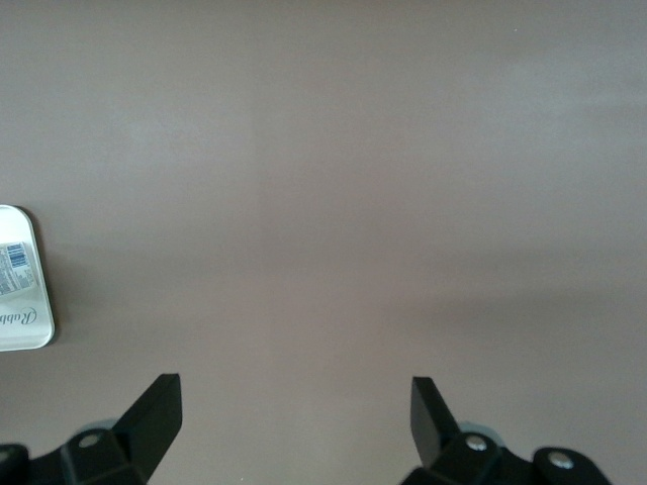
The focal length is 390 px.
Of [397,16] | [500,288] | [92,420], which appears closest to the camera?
[397,16]

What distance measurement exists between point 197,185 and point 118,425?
0.476 metres

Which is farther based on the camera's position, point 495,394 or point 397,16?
point 495,394

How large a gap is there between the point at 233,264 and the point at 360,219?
0.644 ft

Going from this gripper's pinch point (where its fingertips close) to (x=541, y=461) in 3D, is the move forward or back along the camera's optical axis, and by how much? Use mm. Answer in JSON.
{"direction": "back", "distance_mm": 68}

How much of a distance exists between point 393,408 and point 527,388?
0.206 meters

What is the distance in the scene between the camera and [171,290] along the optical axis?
58.2 cm

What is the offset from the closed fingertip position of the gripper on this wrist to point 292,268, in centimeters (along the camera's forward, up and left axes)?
(40.8, 2.4, 3.8)

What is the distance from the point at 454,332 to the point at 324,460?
29.4cm

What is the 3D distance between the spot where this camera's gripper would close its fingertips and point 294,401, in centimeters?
48.3

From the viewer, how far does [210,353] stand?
1.963ft

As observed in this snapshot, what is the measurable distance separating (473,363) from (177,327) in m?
0.452

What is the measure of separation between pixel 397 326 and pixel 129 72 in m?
0.522

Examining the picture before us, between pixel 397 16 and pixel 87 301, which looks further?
pixel 87 301

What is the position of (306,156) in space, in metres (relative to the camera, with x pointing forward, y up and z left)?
(0.544, 0.122, 0.027)

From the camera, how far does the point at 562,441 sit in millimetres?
608

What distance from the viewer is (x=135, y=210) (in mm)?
563

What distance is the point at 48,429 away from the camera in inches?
24.70

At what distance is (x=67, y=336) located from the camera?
599 millimetres

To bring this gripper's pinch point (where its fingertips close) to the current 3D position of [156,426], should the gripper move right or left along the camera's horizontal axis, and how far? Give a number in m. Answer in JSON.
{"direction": "left", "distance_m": 0.045}

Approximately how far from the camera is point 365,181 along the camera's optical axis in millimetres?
548

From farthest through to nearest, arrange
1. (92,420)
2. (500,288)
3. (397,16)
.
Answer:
(92,420)
(500,288)
(397,16)

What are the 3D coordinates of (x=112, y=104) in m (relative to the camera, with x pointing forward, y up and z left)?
(0.539, 0.194, 0.296)

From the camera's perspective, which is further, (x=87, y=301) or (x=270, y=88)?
(x=87, y=301)

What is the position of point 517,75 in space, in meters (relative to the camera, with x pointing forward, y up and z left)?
(0.519, 0.226, -0.256)

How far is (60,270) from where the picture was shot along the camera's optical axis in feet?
1.907

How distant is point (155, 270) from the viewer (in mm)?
578
